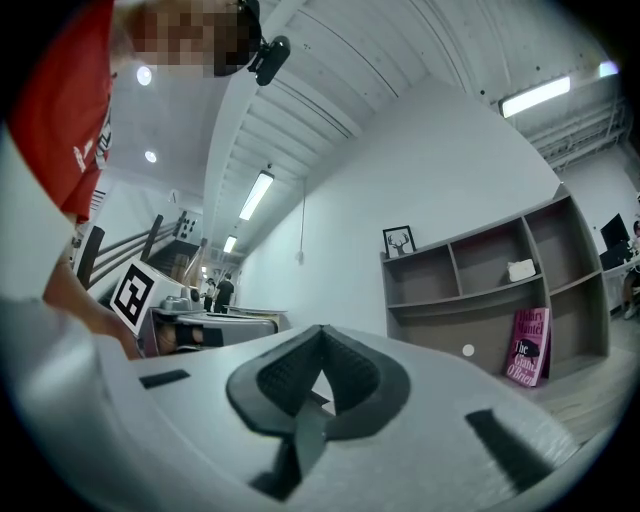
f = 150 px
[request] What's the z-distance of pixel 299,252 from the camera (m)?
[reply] 1.68 meters from the camera.
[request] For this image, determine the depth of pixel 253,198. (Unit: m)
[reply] I'd estimate 2.08 meters.
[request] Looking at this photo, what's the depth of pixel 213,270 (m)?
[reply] Pixel 213,270 sits about 4.65 meters away.
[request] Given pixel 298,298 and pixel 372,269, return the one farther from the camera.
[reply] It's pixel 298,298.
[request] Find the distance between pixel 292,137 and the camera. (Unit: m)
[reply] It's roughly 1.64 meters from the lens.
